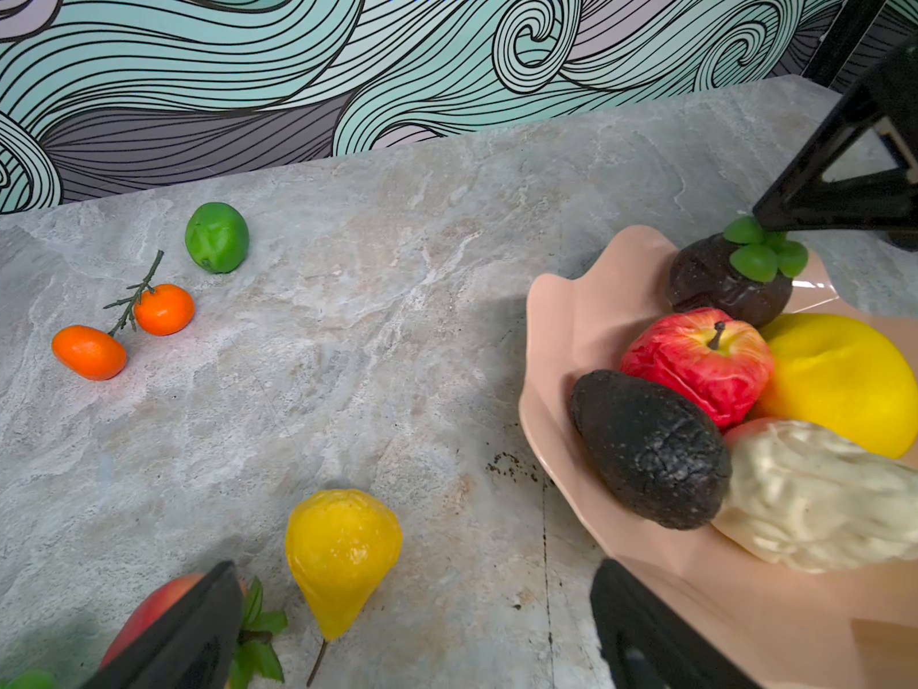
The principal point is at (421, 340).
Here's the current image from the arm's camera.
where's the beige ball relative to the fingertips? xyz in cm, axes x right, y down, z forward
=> [16.4, 0.4, 6.1]
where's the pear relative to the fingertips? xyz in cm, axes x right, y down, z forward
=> [-3.2, 3.1, 8.0]
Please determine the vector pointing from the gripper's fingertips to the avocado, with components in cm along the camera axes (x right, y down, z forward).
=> [10.5, -1.1, 7.9]
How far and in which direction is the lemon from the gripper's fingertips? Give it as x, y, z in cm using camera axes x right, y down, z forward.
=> [21.5, -3.9, 9.8]
